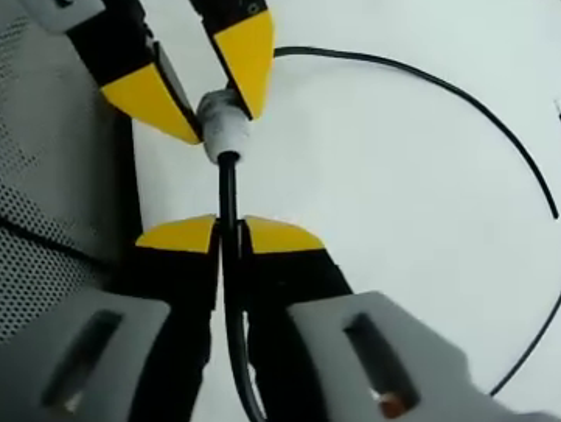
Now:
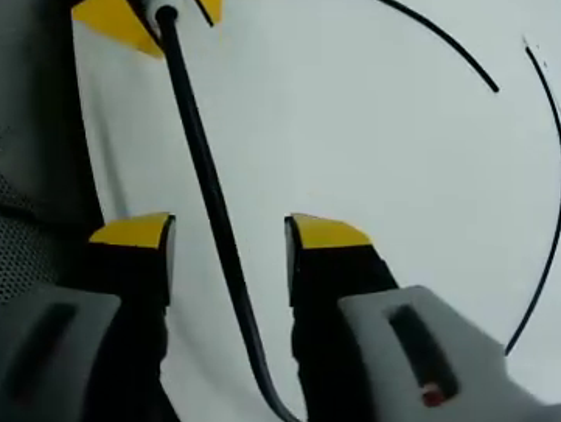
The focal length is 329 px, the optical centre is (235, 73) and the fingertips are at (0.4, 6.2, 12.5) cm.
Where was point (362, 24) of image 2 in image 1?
[405, 106]
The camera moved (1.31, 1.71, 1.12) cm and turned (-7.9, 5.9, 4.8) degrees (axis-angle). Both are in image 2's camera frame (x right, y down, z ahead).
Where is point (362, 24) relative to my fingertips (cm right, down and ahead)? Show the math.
In image 1: (405, 106)
Lens distortion: too large to triangulate
Depth ≈ 28.1 cm
Right of the camera ≈ 11.6 cm
Down from the camera ≈ -4.5 cm
From the fingertips = (right, down, depth) − fingertips = (11.6, -4.5, 28.1) − (0.4, 6.2, 12.5) = (11.2, -10.7, 15.6) cm
Between the fingers? no
